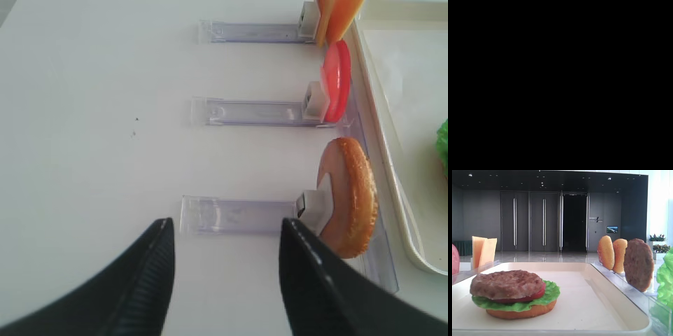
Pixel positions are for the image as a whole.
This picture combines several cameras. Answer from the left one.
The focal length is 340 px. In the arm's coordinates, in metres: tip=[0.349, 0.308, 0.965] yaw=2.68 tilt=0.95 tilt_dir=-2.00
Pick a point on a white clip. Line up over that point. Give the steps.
White clip: at (316, 102)
Where the gripper would land: (234, 314)
Error right in the image ≈ 0.090 m
Error up in the image ≈ 0.196 m
Image right, in the arm's axes = (cos(yaw), sin(yaw)) = (cos(2.68), sin(2.68)) = (-0.895, 0.445)
Image up, in the arm's axes = (-sin(yaw), cos(yaw)) = (-0.445, -0.895)
Move = error right × image right + error up × image up = 0.090 × (-0.895, 0.445) + 0.196 × (-0.445, -0.895) = (-0.168, -0.135) m
Goal = tip + move = (0.349, 0.308) + (-0.168, -0.135) = (0.181, 0.173) m
Length of the move = √((-0.168)² + (-0.135)²) = 0.216 m
Lined up before the move (within 0.02 m)? 0.216 ≥ 0.02, so no
